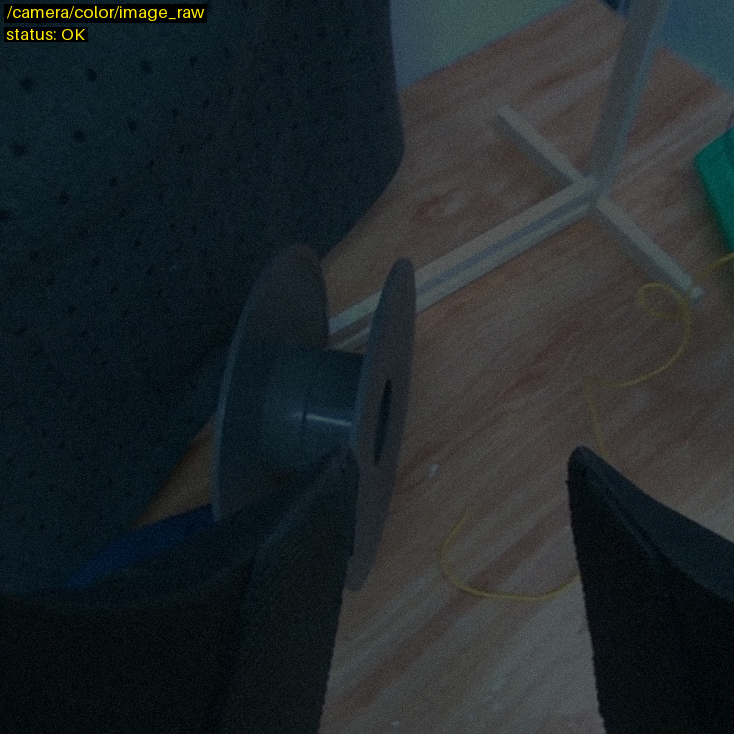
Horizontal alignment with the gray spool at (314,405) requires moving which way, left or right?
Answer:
left
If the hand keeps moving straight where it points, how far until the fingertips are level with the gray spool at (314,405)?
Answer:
4.8 in
